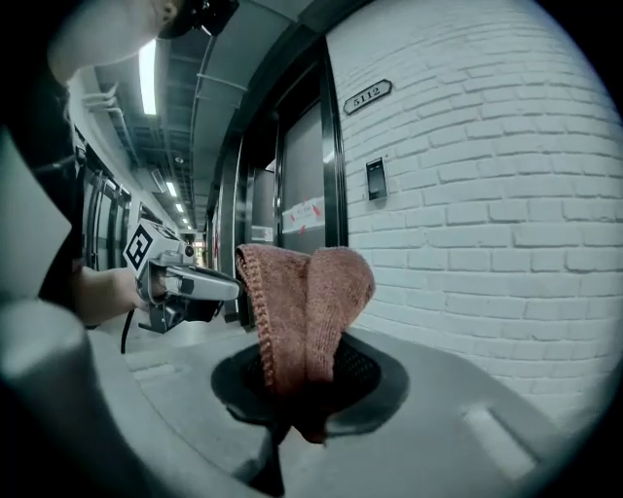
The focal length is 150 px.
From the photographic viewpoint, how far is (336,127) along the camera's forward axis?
607mm

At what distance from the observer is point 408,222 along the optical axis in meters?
0.43

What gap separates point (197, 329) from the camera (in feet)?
6.17

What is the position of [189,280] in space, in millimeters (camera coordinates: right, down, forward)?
(-149, 39, 146)

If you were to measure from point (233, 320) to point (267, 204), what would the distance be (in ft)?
6.82

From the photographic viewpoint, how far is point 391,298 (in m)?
0.47

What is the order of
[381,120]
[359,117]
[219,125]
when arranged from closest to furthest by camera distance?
[381,120] < [359,117] < [219,125]

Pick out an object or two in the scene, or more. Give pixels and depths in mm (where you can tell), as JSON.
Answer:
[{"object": "reddish-brown cloth", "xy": [306, 312]}, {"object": "keypad", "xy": [377, 179], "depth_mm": 477}]

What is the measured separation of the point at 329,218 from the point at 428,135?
0.49 m

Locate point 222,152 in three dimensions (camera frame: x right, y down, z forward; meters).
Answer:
(-1.894, -2.038, 2.495)

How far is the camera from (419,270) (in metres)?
0.40

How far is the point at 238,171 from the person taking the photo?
7.182 ft

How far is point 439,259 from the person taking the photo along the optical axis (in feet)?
1.17

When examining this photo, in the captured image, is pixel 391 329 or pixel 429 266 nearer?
pixel 429 266

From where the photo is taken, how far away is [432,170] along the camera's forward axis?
35.3 centimetres

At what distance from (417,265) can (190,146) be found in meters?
3.91

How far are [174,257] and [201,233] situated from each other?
6.09 m

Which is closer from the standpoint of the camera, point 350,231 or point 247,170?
point 350,231
